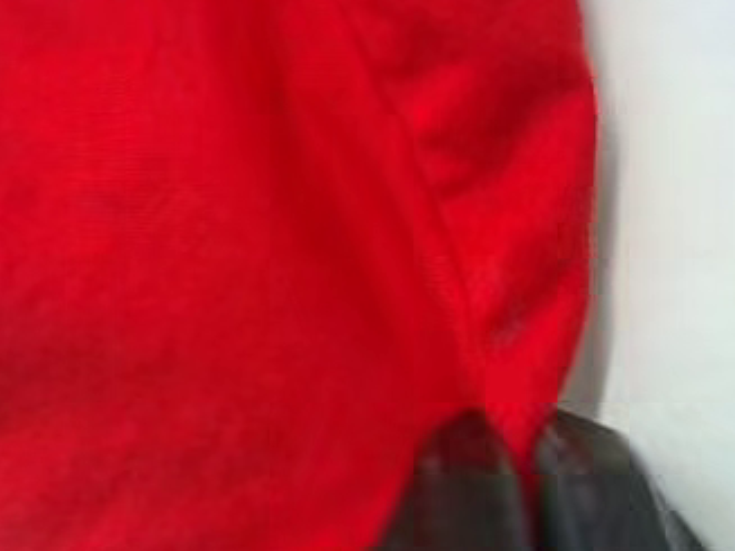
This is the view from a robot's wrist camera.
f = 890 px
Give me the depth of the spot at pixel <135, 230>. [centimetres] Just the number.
11.6
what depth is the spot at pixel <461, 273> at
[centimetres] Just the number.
9.7
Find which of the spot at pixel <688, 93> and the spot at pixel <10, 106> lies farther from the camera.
spot at pixel <10, 106>
